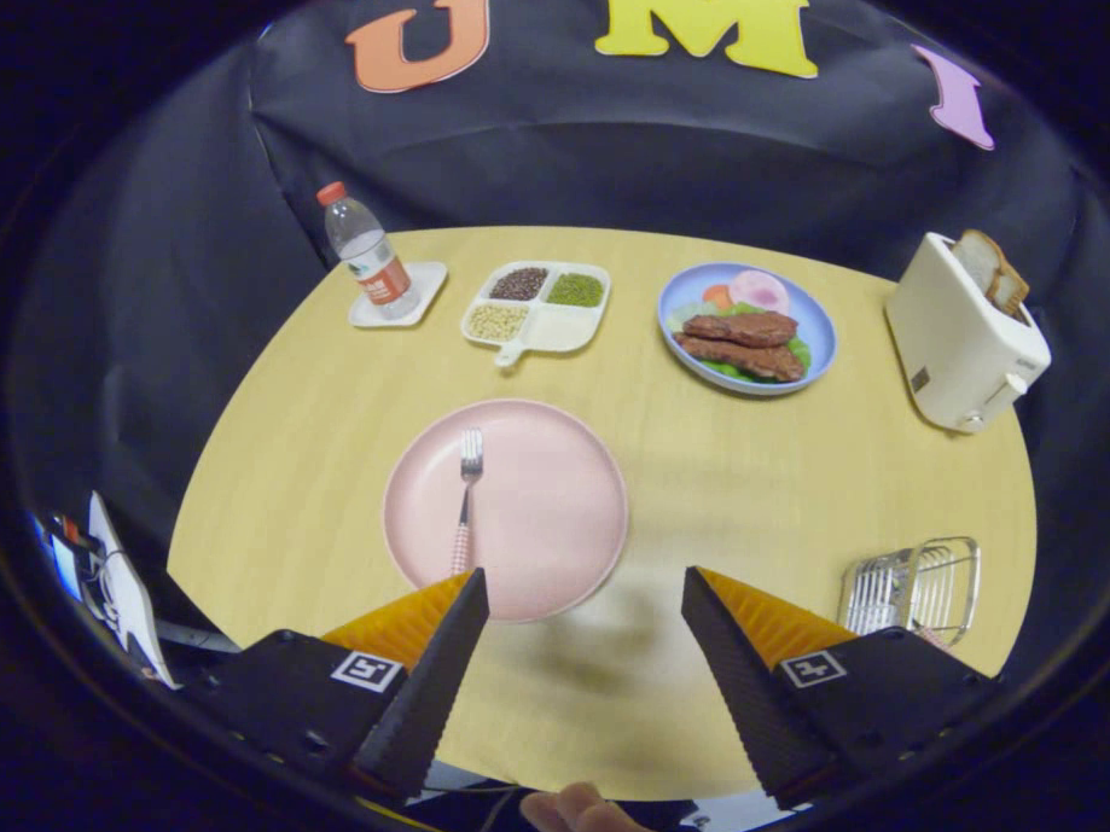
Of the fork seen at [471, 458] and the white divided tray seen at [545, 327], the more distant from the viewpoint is the white divided tray.
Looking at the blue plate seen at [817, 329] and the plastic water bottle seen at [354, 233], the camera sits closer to the plastic water bottle.
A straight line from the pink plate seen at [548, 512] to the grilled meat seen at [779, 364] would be 26.2 centimeters long.
